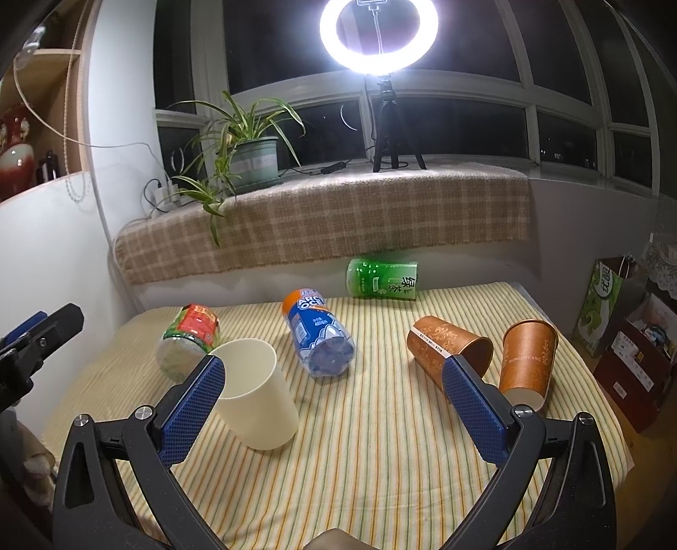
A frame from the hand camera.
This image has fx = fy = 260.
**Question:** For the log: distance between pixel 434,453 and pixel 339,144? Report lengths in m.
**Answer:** 1.176 m

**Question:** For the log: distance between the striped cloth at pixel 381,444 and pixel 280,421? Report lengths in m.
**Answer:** 0.096 m

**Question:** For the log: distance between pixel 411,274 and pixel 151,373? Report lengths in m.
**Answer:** 0.446 m

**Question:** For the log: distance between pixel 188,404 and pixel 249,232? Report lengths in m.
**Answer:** 0.417 m

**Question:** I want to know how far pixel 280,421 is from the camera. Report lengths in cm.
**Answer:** 20.5 cm

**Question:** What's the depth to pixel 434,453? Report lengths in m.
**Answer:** 0.187 m

